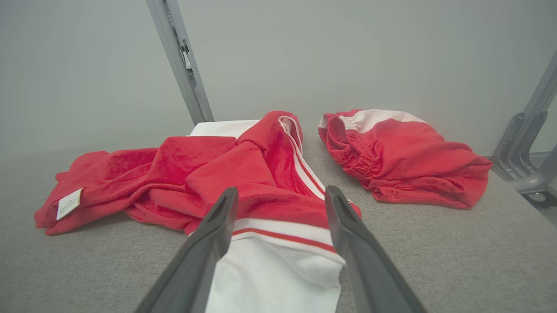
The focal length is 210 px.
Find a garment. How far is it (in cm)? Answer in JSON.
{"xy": [414, 168], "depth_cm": 22.2}
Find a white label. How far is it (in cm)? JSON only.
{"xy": [68, 202], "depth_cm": 20.1}
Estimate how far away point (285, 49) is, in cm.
55.9
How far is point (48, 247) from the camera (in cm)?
20.9
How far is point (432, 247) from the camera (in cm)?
18.1
